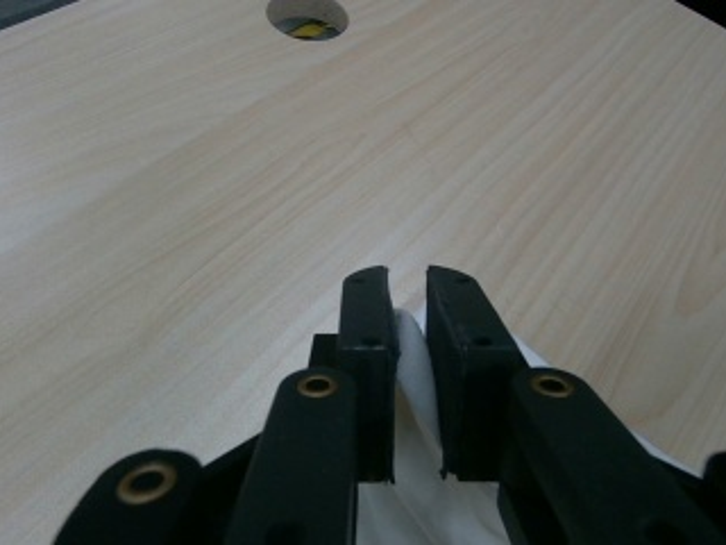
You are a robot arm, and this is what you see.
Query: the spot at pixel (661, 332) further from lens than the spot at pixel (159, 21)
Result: No
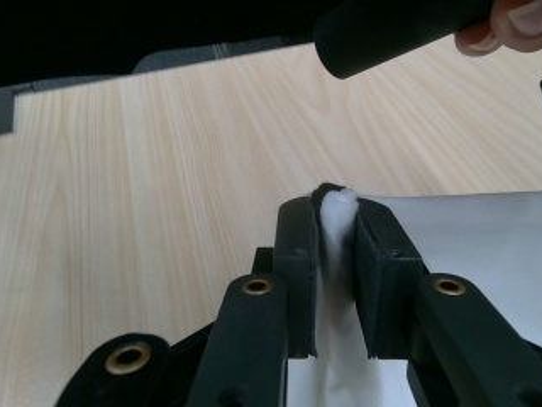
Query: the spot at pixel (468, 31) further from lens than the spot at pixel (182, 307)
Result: No
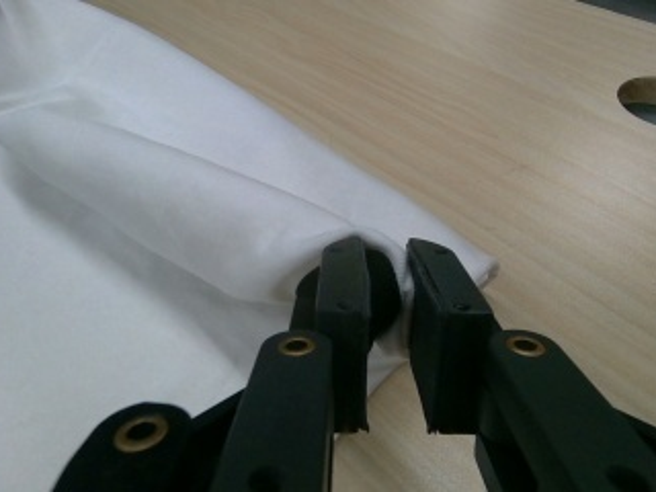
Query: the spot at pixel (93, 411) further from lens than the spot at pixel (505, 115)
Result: No
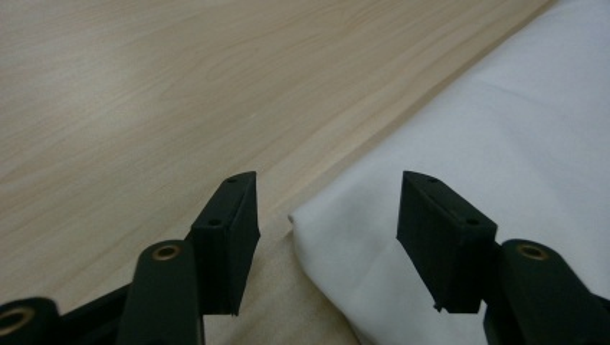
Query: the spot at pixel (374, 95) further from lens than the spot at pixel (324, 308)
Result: Yes
